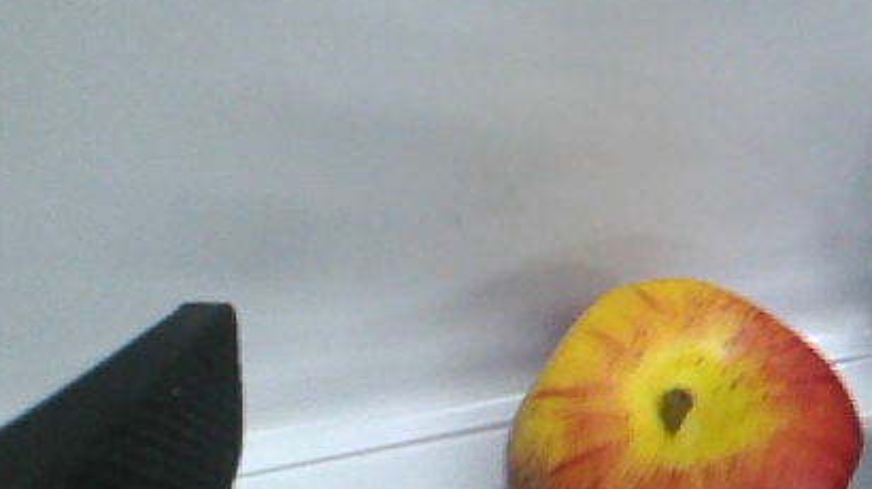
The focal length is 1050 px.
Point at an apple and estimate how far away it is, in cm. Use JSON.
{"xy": [685, 441], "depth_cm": 19.8}
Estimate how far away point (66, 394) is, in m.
0.093
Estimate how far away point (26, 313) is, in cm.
22.1
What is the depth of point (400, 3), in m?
0.205
